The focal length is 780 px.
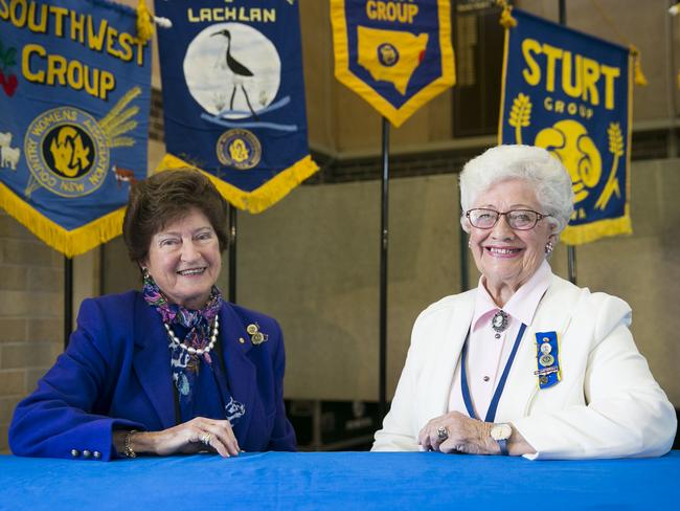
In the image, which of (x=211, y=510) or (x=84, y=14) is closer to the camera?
(x=211, y=510)

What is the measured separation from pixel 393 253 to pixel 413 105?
2.05m

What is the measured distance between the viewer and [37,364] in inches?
155

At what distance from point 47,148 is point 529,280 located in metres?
2.04

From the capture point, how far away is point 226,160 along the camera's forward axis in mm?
3570

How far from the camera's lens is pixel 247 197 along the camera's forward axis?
3.60 metres

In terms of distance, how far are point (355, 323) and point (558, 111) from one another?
7.48 feet

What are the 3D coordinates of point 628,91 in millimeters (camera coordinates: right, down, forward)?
(1661, -944, 4488)

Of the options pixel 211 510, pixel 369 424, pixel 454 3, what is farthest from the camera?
pixel 454 3

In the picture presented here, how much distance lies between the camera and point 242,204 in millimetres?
3570

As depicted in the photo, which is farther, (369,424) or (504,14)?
(369,424)

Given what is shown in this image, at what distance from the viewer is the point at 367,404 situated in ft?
22.8

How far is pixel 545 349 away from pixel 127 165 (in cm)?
217

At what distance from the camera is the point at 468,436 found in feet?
5.13

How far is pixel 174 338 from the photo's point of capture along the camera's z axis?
1.94 m

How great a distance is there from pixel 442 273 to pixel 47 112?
3.25m

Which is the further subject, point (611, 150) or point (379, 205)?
point (379, 205)

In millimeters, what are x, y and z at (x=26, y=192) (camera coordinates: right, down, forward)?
(-1202, -243, 2988)

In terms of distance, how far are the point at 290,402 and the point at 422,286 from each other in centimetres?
164

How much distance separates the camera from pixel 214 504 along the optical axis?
1.19 meters

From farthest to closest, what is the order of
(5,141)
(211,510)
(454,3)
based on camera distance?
(454,3), (5,141), (211,510)

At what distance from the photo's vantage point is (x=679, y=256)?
5.04 meters

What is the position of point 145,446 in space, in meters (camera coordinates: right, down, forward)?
(-0.41, 0.40, 1.63)
